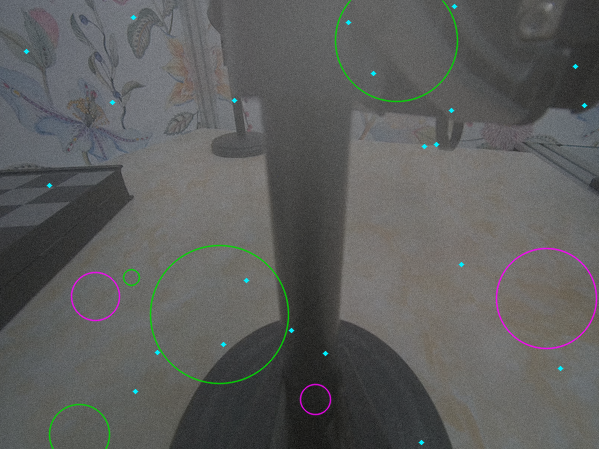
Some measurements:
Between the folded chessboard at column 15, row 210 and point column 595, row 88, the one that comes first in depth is point column 595, row 88.
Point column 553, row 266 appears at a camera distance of 196 millimetres.
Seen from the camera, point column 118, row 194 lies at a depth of 289 millimetres.
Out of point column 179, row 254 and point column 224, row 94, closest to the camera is point column 179, row 254.
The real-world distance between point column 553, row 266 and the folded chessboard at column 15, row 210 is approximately 440 millimetres.
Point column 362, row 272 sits 199 millimetres from the camera.
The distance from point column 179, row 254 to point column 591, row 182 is 512 millimetres.
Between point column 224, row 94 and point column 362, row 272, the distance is 633 millimetres.
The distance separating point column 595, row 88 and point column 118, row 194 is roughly 358 millimetres.
